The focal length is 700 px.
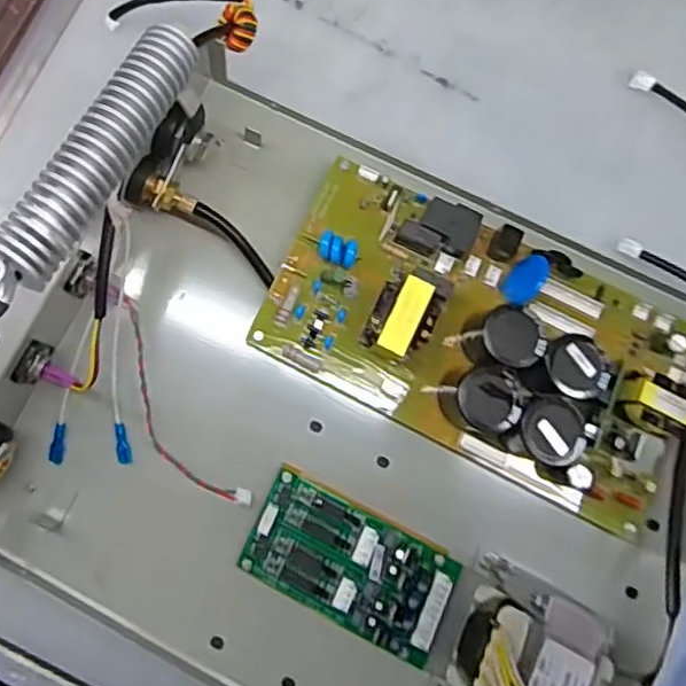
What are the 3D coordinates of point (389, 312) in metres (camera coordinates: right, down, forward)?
(0.024, -0.022, 0.397)

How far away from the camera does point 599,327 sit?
45.8 centimetres

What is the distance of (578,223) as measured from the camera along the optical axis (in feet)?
1.629

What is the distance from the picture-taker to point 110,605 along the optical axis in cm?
43.9

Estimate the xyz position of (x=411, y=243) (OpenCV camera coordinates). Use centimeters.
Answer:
(4.0, -6.6, 42.8)

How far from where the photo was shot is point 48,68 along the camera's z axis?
464mm

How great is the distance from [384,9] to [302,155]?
0.464ft

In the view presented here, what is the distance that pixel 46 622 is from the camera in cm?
43.8

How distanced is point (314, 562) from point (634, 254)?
285 mm

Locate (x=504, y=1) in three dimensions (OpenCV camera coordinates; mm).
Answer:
(121, -260, 496)

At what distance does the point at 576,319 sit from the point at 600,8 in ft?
0.779

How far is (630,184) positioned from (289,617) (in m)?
0.355

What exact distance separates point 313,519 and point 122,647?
0.132 m

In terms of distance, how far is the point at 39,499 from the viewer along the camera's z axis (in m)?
0.429

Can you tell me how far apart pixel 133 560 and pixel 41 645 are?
7.0cm

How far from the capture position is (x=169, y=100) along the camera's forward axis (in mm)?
320

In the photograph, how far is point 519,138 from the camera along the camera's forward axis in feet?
1.629

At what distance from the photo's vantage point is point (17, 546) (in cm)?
42.8
